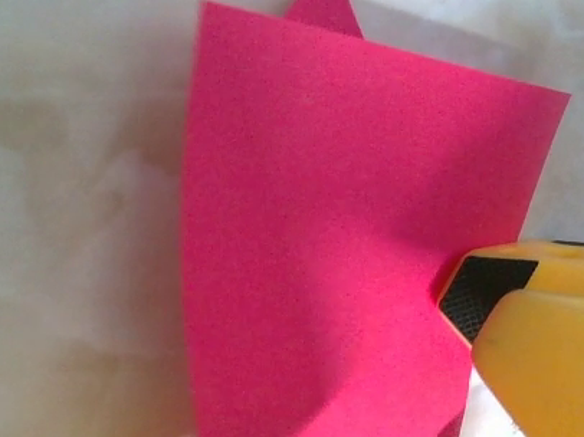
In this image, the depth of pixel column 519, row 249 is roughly 5.0 inches.
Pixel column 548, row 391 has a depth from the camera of 3.3 inches.
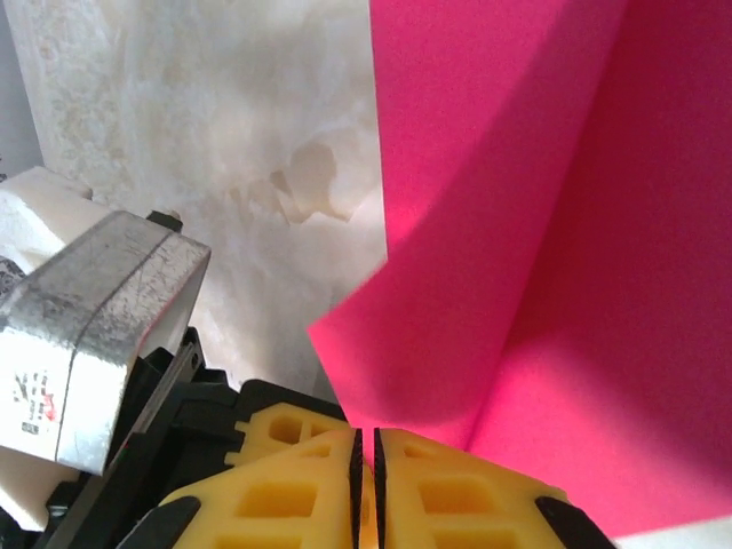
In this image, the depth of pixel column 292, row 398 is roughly 5.8 inches.
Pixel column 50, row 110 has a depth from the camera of 17.0 inches.
